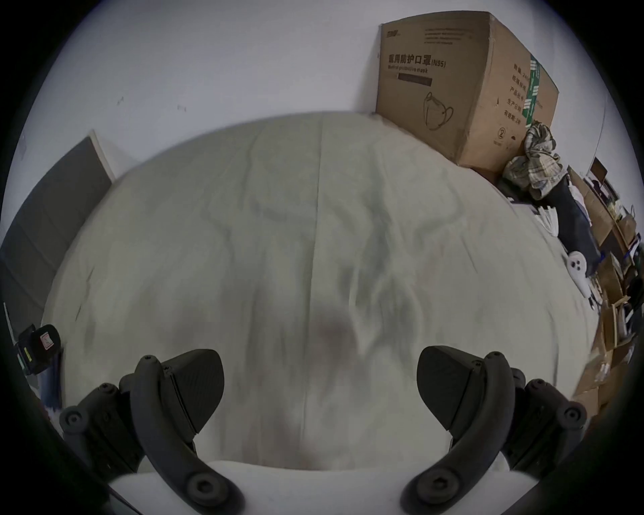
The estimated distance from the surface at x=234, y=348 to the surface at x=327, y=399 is 9.1 centimeters.
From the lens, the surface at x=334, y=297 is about 17.8 centimeters away.
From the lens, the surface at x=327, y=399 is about 12.3 centimeters away.
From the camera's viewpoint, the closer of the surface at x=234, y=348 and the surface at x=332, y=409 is the surface at x=332, y=409.
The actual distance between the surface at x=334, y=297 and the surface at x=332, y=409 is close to 10.0 centimeters.
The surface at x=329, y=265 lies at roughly 20.0 centimeters from the camera.
